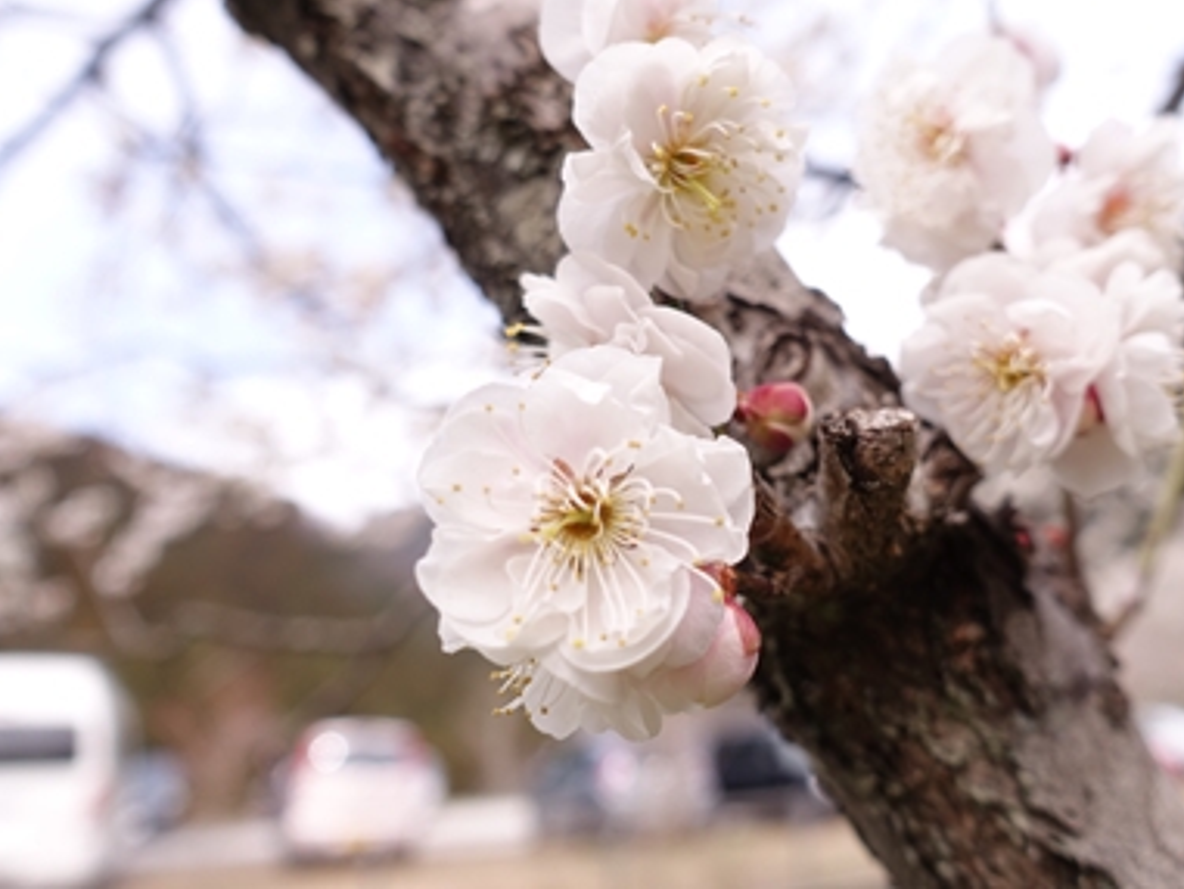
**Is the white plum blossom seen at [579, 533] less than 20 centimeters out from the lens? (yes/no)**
yes

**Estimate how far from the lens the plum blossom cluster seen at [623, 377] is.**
11.4 centimeters

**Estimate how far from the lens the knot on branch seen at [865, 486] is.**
12.8 centimeters

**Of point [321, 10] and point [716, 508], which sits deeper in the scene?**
point [321, 10]

